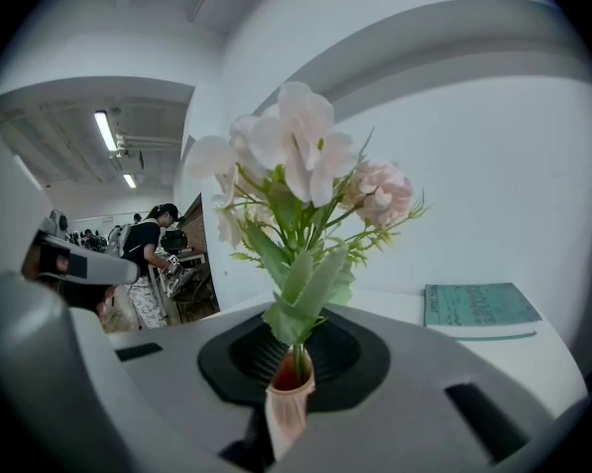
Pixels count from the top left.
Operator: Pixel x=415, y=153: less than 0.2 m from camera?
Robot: No.
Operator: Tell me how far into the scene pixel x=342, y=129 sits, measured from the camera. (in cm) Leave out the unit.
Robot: 41.9
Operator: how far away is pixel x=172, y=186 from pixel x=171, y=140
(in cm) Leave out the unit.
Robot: 294.9
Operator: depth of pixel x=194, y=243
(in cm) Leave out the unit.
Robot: 244.5
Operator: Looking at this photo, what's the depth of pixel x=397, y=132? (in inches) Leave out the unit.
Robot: 12.3
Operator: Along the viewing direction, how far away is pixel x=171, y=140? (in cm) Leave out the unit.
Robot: 205.5
